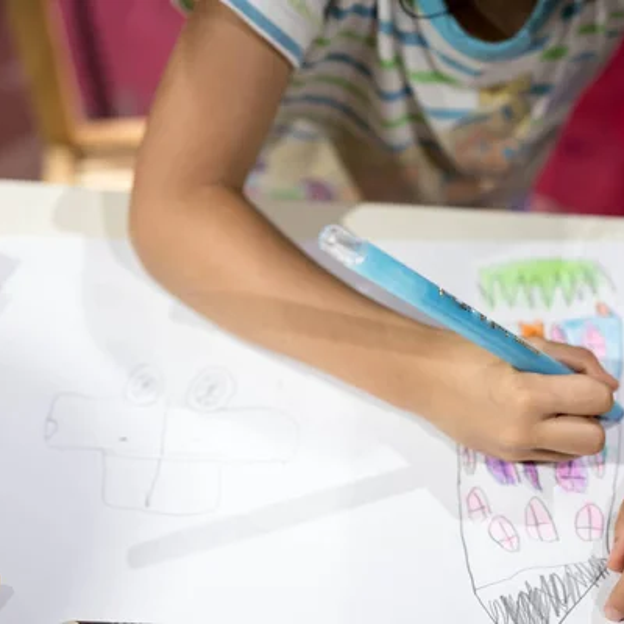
**How much does the blue marker at (440, 303) measure along its longest side, in meters? Leave out the unit.**
0.140

**How broad is the blue marker at (440, 303), in meters? Leave out the unit.**
0.011

